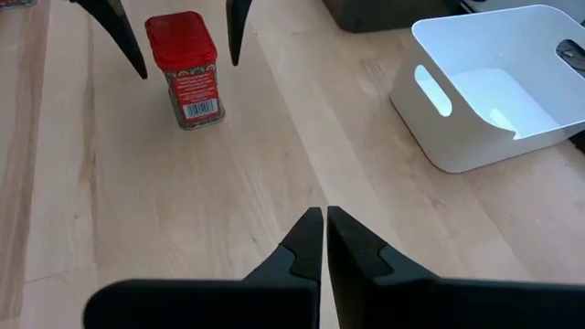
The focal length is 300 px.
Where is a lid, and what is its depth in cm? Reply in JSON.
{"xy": [181, 42], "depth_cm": 23.5}
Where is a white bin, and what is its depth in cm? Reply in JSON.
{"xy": [488, 91], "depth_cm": 36.1}
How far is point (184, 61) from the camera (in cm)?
22.8
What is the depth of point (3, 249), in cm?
21.8
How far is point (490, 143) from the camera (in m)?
0.244
